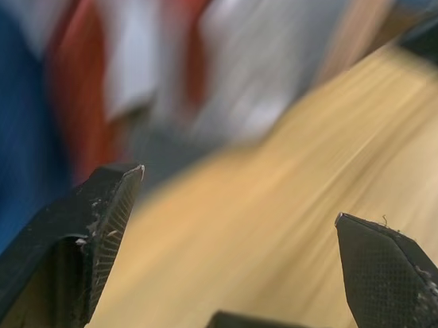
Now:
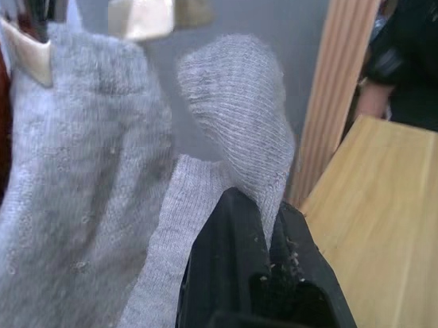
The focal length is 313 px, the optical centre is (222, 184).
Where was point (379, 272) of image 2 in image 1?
[349, 107]
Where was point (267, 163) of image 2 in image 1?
out of view
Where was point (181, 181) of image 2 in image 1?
out of view
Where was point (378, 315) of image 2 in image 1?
[341, 125]
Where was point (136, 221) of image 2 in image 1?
out of view
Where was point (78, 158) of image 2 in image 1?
out of view
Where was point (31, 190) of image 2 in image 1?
out of view
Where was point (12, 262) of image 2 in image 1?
out of view
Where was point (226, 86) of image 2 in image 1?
out of view
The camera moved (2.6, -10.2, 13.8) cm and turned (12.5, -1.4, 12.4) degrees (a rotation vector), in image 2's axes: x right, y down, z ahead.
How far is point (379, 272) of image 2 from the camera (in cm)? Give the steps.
In image 1: (349, 107)
Lens distortion: small
Without the rotation = (349, 107) rotated by (-12.5, 1.4, -12.4) degrees = (341, 151)
Disparity in y = 151 - 272 = -121 px
Pixels from centre = 151 - 184 = -33 px
Depth = (focal length * move down - pixels from centre * move ahead) / disparity = (313 * (-10.2) - (-33) * 13.8) / (-121) = (-3192.6 - (-455.4)) / (-121) = -2737.2 / (-121) = 22.6 cm
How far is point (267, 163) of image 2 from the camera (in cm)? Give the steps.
In image 1: out of view, so can't triangulate
Depth by eye ~ 7.2 cm
